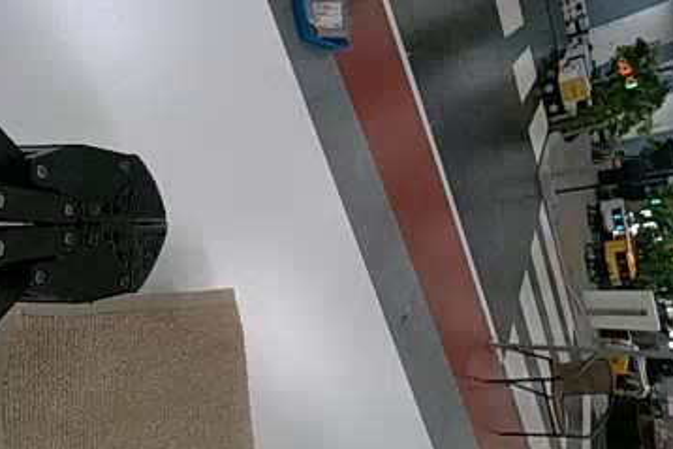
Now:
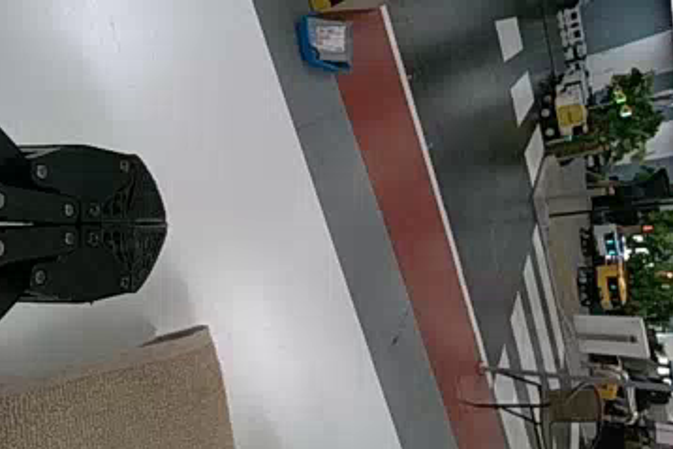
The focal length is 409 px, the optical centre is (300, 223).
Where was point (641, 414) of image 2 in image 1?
[653, 387]
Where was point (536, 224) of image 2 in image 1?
[542, 201]
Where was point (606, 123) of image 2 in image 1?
[611, 96]
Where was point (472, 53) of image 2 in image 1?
[472, 29]
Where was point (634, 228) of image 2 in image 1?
[642, 202]
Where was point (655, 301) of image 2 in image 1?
[665, 275]
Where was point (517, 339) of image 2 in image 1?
[526, 316]
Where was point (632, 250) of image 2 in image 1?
[640, 225]
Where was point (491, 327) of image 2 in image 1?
[500, 305]
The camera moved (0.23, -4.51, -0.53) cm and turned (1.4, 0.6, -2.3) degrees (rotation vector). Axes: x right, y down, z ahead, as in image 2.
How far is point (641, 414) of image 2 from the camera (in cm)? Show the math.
In image 1: (653, 387)
Lens distortion: small
With the camera's turn undone = (653, 387) rotated by (-1.4, -0.6, 2.3) degrees = (642, 411)
Disparity in y = 411 - 414 = -3 px, too small to triangulate
Estimated depth: about 727.3 cm
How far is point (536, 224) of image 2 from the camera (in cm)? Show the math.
In image 1: (542, 201)
Lens distortion: small
With the camera's turn undone = (542, 201) rotated by (-1.4, -0.6, 2.3) degrees = (537, 221)
Disparity in y = 221 - 224 = -3 px, too small to triangulate
Estimated depth: about 611.9 cm
